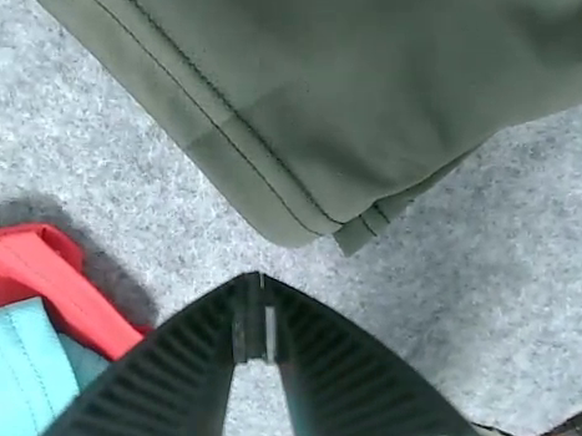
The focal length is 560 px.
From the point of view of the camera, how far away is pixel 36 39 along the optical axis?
162 millimetres

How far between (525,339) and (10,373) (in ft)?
0.627

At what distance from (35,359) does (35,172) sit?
63 millimetres

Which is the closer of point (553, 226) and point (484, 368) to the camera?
point (553, 226)

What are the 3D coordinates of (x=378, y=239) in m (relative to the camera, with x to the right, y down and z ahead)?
(0.032, 0.008, 0.203)

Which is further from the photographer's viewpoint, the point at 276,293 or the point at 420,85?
the point at 420,85

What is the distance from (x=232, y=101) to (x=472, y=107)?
2.95 inches

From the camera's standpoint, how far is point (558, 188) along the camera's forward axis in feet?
0.644

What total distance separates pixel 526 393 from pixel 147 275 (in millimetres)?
164

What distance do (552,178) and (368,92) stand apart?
0.245 feet

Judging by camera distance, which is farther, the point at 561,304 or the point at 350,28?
the point at 561,304

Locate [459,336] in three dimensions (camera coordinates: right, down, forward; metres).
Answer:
(0.067, 0.047, 0.226)

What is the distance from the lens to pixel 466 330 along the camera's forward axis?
0.737 feet

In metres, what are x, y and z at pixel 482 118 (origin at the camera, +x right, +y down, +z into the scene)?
(0.061, -0.031, 0.177)

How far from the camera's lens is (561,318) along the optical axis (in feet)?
0.738

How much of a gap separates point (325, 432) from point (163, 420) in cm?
2.5

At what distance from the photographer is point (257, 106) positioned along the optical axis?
0.173 metres

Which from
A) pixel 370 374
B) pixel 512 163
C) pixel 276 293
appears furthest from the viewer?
pixel 512 163

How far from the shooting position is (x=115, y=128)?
0.584 feet

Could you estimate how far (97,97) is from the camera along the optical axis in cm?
17.3

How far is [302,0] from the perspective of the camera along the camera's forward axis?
0.156 m

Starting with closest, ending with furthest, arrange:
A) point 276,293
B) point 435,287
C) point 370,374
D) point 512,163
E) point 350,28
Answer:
point 370,374, point 276,293, point 350,28, point 512,163, point 435,287

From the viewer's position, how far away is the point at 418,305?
21.8 cm
